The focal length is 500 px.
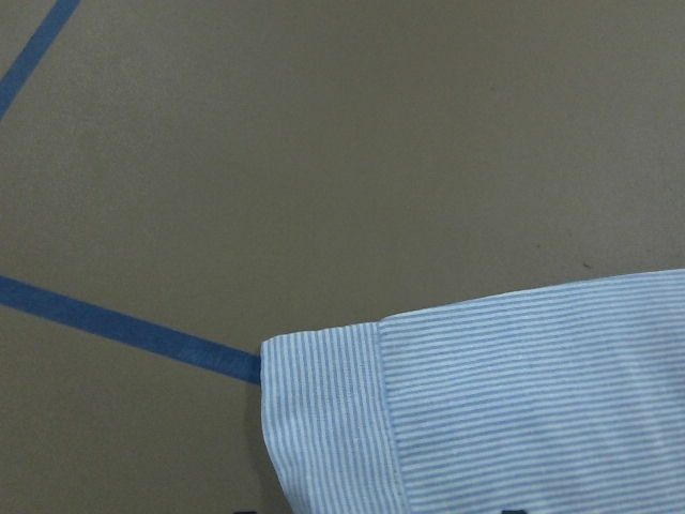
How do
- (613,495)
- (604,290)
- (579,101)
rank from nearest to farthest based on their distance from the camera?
(613,495)
(604,290)
(579,101)

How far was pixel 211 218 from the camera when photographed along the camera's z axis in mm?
199

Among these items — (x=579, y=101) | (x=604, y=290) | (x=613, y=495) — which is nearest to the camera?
(x=613, y=495)

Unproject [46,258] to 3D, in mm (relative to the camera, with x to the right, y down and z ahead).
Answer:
(-112, -1, 188)

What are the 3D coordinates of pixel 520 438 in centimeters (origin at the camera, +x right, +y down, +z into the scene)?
(6.1, 6.1, 17.1)

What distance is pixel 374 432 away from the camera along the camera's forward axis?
0.167m

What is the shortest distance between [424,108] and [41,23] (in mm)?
181

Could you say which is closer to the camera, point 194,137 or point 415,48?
point 194,137

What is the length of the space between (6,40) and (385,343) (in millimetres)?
216

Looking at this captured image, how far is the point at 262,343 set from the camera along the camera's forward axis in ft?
0.590

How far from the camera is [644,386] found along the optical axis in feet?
0.601

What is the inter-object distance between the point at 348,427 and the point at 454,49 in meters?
0.182

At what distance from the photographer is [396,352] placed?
0.180 m

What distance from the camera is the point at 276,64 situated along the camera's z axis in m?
0.229

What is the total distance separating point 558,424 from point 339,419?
3.02 inches

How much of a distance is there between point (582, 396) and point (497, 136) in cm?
11.5

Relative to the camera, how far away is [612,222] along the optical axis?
0.695 ft

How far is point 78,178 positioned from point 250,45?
9.8 centimetres

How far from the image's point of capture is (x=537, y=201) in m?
0.213

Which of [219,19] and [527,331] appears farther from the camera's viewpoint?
[219,19]

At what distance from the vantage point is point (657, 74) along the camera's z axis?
245 mm

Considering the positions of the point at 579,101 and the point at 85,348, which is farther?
the point at 579,101

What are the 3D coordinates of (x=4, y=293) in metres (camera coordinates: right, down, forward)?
(-0.124, 0.012, 0.182)
